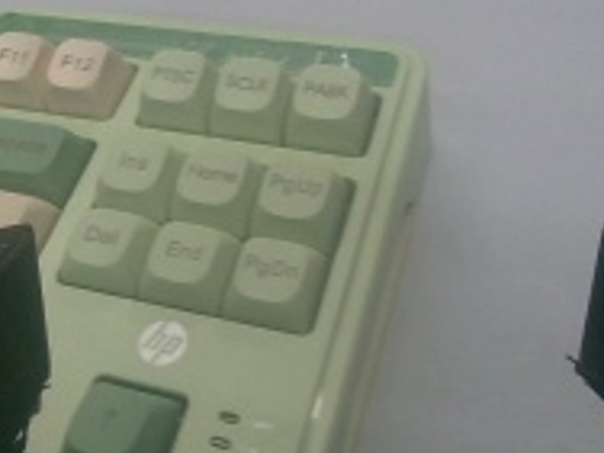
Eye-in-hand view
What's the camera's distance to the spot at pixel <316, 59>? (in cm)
18
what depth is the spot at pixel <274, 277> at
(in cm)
14
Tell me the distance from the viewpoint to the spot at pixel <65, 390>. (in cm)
13
